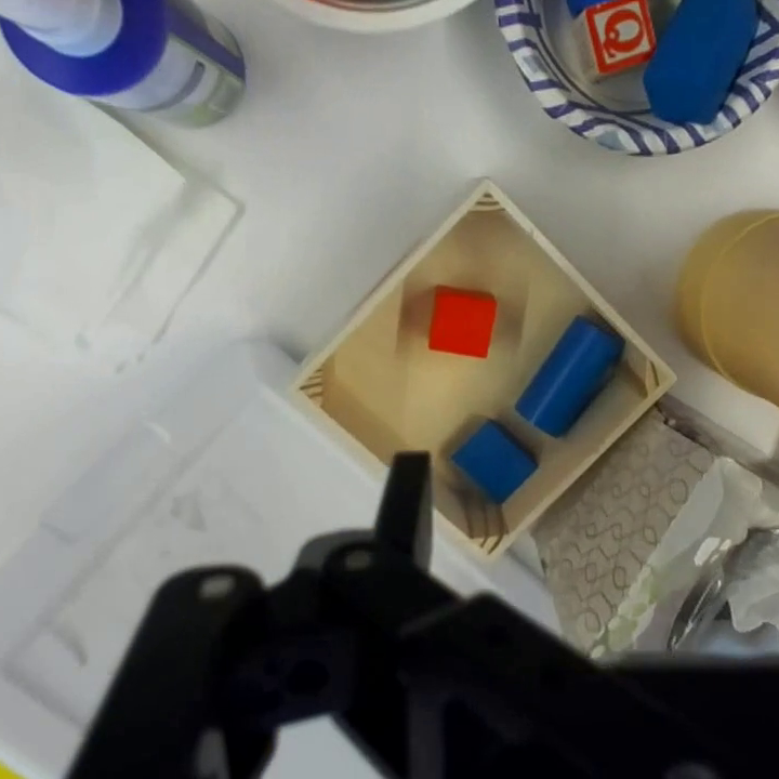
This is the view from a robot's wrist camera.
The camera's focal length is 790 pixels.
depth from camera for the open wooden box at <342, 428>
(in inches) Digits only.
16.2
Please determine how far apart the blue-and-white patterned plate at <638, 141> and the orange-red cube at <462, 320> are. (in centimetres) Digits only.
12.1
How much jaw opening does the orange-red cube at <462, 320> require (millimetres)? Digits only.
32
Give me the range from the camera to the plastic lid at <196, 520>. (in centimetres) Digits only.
42.8
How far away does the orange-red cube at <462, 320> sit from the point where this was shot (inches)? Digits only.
15.6
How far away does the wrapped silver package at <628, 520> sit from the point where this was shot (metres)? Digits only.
0.374
